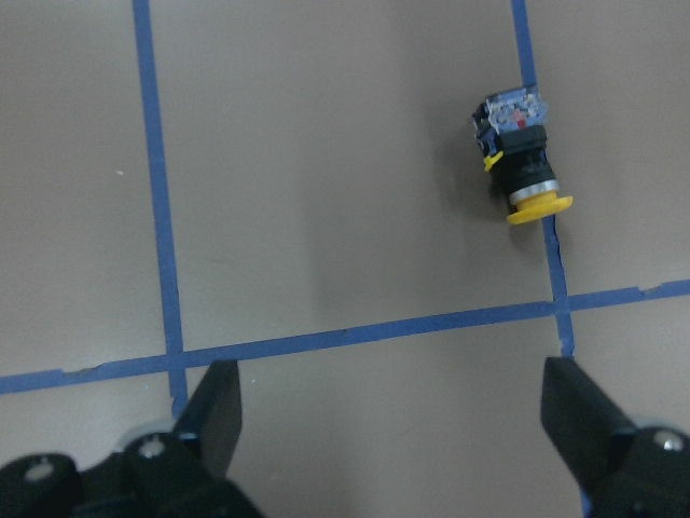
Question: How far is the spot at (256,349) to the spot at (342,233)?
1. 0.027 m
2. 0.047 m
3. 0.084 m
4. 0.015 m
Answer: 3. 0.084 m

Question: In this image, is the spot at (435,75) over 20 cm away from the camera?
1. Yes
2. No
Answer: 1. Yes

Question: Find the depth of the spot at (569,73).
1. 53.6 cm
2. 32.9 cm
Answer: 2. 32.9 cm

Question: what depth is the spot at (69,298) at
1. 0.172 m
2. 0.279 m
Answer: 2. 0.279 m

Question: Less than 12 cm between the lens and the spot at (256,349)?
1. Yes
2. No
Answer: 2. No

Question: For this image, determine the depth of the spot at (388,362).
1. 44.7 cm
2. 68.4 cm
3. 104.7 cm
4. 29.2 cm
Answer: 4. 29.2 cm

